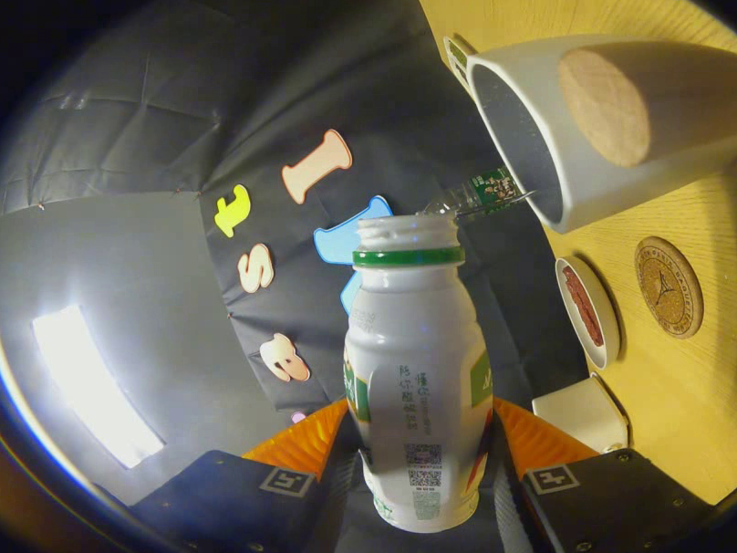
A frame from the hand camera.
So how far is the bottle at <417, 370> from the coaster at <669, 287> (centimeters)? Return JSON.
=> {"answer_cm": 19.7}
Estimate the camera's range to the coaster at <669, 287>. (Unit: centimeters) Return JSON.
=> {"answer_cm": 12.9}
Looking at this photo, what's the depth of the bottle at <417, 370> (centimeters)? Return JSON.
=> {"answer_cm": 8.8}
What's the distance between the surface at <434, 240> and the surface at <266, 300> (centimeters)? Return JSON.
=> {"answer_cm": 95.0}
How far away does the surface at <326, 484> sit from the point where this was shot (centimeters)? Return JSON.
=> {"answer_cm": 7.1}
